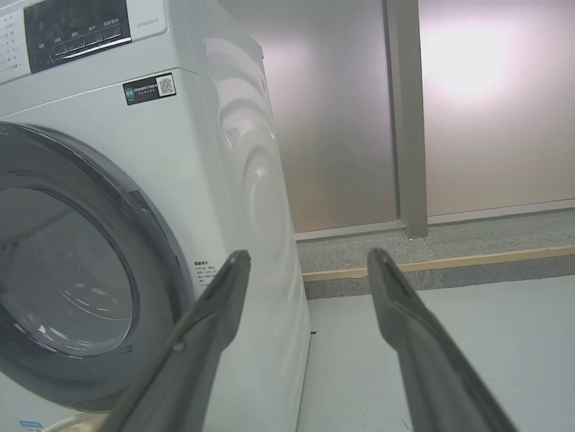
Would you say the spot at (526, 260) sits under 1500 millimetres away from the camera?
yes
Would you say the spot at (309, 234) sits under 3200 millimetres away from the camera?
yes
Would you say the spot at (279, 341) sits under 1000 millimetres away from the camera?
yes
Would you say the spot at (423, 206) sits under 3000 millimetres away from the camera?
yes
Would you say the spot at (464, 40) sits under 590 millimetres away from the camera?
no
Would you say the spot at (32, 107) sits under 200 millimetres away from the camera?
no
